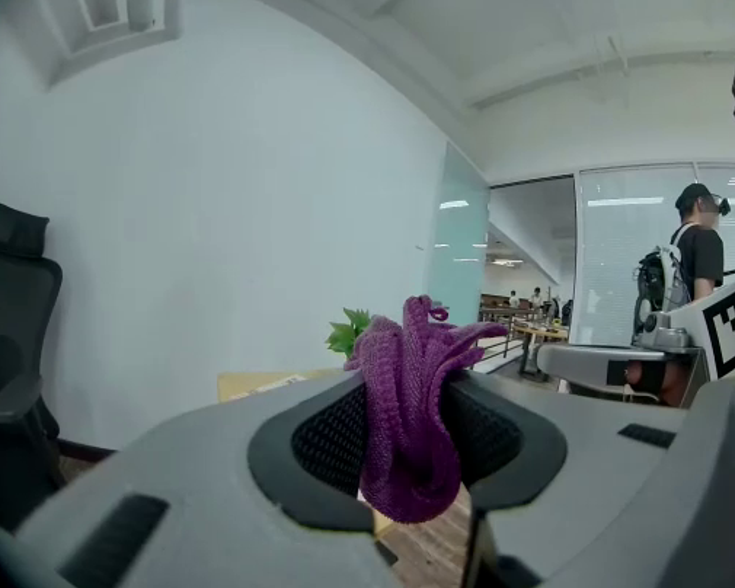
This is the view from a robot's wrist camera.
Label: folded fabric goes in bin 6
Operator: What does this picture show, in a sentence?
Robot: It shows a gripper holding up a piece of purple fabric in a bright office-like room, with a person wearing a backpack off to the right.
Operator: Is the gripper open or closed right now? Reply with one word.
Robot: Closed
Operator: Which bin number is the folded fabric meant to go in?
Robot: Bin 6
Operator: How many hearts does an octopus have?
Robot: An octopus has three hearts.
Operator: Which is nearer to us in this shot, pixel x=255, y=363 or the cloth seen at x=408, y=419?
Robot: cloth seen at x=408, y=419
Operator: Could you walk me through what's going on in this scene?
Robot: A gripper with grey and black fingers is holding a bunched purple cloth in the middle of the view. Behind it are a plain pale wall, a green plant and a black office chair on the left. On the right, a person in a black cap and dark shirt wears a backpack near a glass partition, with more people in the room beyond.
